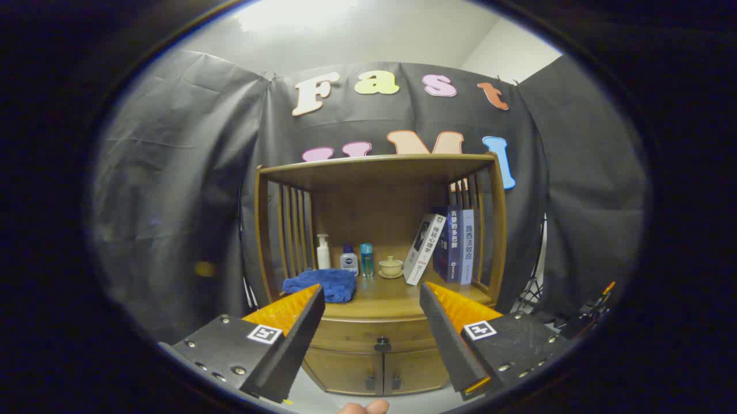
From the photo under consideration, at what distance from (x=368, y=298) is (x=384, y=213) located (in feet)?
1.20

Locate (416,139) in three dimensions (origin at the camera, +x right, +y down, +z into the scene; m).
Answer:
(0.196, -0.382, 0.756)

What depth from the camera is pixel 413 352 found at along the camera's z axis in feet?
1.05

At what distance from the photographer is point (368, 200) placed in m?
0.71

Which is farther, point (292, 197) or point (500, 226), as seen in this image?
point (292, 197)

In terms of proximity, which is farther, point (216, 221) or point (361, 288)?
point (216, 221)

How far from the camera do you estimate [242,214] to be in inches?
27.78

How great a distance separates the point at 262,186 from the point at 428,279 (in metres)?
0.57

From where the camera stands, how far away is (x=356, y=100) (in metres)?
0.80

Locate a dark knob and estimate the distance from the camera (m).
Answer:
(381, 345), 0.320 m

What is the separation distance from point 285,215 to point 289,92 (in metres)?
0.94

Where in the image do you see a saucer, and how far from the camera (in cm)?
(391, 276), 59.2 cm

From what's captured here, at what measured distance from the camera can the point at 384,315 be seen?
36.1cm

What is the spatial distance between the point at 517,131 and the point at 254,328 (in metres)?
1.34

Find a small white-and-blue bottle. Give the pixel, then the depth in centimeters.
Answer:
(349, 260), 63.5 centimeters

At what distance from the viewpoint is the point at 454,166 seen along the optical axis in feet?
1.39

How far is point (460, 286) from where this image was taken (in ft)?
1.54

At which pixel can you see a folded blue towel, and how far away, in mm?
[338,283], 447 mm

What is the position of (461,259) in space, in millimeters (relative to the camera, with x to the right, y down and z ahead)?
(257, 148, 487)

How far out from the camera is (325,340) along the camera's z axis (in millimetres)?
379

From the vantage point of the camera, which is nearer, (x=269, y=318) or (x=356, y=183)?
(x=269, y=318)

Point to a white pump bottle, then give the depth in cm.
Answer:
(323, 252), 63.9 cm

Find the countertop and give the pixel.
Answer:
(397, 298)
